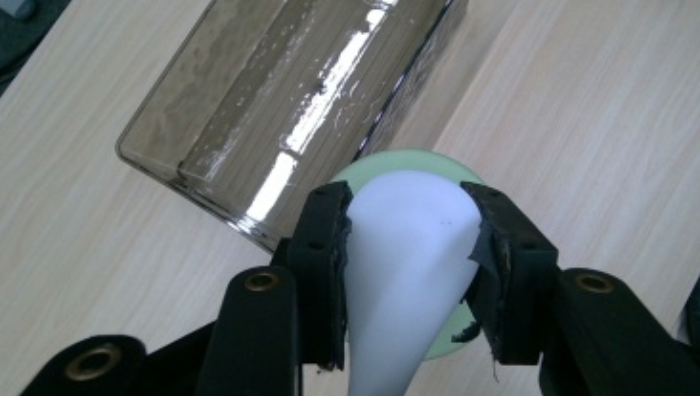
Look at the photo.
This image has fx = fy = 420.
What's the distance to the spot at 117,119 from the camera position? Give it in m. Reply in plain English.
Estimated at 0.383m.
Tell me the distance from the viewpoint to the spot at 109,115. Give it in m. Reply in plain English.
Approximately 0.385m.
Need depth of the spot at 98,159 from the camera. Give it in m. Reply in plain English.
I'd estimate 0.380m.
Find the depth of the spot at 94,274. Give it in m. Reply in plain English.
Roughly 0.364m.
